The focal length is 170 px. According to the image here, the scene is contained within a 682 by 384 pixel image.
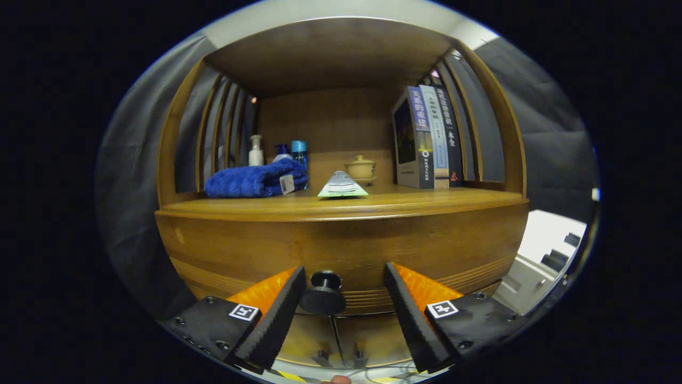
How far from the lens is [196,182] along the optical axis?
279mm

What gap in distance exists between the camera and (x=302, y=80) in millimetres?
437

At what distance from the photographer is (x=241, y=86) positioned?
0.373 meters

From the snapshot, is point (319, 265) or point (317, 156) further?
point (317, 156)

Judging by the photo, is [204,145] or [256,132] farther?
[256,132]

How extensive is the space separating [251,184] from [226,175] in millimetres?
94

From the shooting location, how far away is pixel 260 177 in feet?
0.864

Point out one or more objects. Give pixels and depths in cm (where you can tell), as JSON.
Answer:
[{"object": "round black knob", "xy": [323, 294]}, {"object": "folded blue towel", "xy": [256, 180], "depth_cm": 25.9}, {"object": "small triangular packet", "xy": [341, 186]}, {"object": "lidded ceramic cup", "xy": [360, 168], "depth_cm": 46.0}]

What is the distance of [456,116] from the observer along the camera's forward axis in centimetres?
29.5

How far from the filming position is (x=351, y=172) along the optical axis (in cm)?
46.9

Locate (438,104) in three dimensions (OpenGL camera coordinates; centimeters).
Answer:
(20.7, 24.3, -29.5)

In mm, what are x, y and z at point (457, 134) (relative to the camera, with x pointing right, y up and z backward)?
(247, 163, -305)

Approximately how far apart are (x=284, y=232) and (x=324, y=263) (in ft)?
0.164

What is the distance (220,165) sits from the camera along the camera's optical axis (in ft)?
1.177

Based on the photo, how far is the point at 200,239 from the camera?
0.154 m

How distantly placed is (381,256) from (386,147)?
0.475m

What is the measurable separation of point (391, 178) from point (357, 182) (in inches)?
6.02

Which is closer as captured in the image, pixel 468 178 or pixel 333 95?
pixel 468 178
